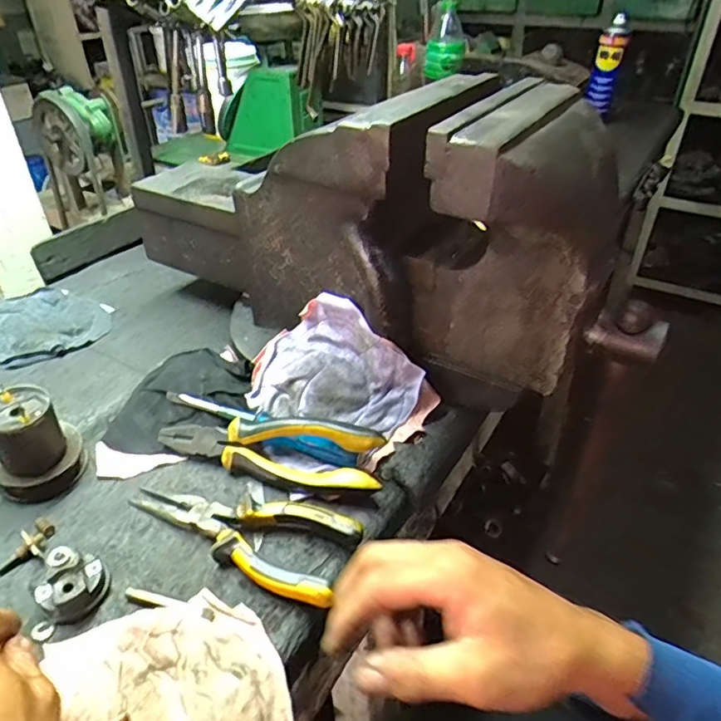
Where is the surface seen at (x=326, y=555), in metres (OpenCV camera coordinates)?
(-0.025, 0.147, 0.416)

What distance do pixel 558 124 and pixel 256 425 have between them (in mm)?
334

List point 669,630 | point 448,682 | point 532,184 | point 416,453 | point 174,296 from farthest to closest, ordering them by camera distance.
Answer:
point 669,630 → point 174,296 → point 416,453 → point 532,184 → point 448,682

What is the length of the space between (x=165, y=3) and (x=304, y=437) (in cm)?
54.2

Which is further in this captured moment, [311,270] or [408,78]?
[408,78]

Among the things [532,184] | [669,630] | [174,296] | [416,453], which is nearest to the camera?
[532,184]

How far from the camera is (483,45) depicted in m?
1.646

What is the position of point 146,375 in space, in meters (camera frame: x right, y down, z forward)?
(-0.231, 0.017, 0.593)

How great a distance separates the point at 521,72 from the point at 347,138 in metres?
1.382

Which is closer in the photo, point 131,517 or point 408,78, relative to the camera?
point 131,517

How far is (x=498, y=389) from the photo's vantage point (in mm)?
498

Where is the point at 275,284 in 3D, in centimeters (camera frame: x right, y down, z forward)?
(-8.7, -7.8, 56.3)

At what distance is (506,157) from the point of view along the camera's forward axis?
0.345m

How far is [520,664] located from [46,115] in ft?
3.736

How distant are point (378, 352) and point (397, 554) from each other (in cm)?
22.4

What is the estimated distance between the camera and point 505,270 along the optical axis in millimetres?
431

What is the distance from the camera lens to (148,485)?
47.1cm

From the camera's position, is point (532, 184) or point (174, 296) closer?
point (532, 184)

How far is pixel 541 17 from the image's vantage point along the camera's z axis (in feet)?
7.766

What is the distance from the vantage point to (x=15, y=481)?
451 mm

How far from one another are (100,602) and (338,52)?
95.5 cm

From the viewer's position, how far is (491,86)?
1.668 ft

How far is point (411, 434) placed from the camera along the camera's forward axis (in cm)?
51.1
